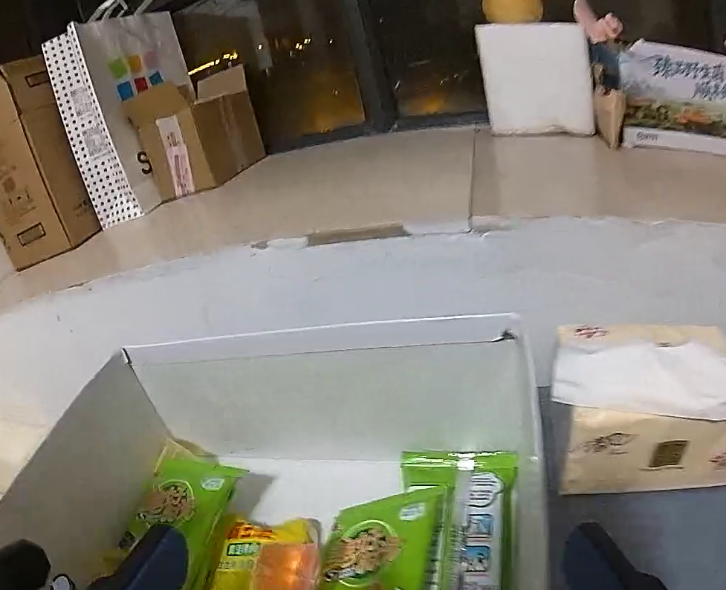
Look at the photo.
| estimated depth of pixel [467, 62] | 778 millimeters. |
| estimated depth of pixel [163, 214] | 682 millimeters. |
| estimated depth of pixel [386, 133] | 852 millimeters. |
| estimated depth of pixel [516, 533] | 226 millimeters. |
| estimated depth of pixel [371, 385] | 279 millimeters. |
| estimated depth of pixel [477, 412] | 272 millimeters. |
